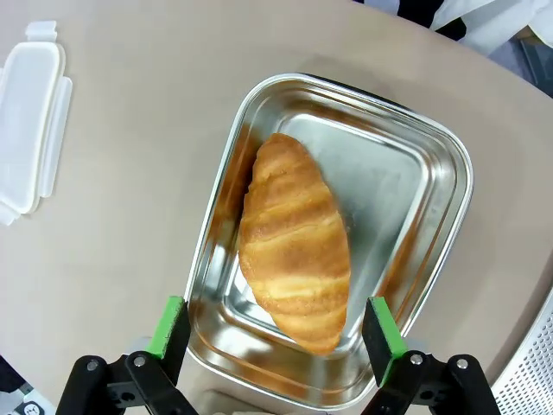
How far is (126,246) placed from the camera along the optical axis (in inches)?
9.73

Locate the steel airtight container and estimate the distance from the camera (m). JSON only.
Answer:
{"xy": [432, 164], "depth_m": 0.180}

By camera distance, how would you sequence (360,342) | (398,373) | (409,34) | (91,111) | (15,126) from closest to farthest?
1. (398,373)
2. (409,34)
3. (360,342)
4. (91,111)
5. (15,126)

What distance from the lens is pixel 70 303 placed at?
280mm

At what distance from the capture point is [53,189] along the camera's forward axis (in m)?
0.257

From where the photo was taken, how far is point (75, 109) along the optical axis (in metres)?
0.236

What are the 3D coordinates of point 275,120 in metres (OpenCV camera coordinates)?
(-0.001, -0.059, 0.192)

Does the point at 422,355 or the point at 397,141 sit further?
the point at 397,141

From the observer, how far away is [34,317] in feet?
1.000

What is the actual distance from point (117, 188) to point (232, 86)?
5.02 inches

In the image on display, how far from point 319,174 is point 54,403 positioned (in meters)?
0.538

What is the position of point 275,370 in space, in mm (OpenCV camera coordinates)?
(-1, 109, 198)

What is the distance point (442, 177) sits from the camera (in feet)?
0.552

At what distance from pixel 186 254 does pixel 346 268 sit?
0.412 ft

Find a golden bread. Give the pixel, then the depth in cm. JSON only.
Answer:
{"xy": [294, 242], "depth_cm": 17.0}

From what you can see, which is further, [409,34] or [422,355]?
[409,34]

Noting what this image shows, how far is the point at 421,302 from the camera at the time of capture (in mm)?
152

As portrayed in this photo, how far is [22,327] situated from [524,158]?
1.970 ft

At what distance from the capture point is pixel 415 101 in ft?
0.602
